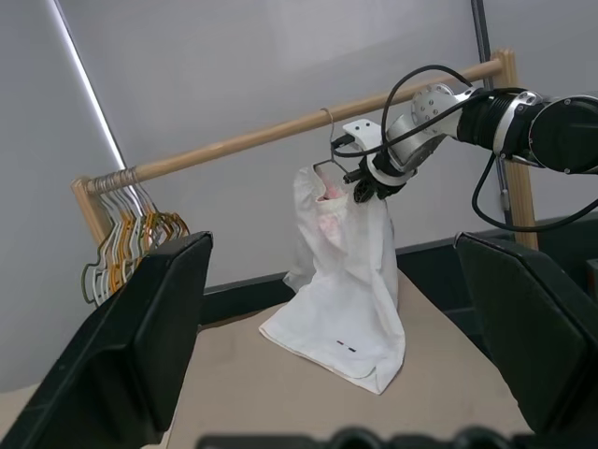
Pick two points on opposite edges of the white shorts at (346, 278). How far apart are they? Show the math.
True span ~ 24.9 cm
Edge pixels: (325, 368), (364, 203)
Span in the image = sqrt((364 - 325)**2 + (368 - 203)**2) = 170 px
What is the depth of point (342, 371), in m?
0.464
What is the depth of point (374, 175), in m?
0.493
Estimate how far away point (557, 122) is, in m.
0.310
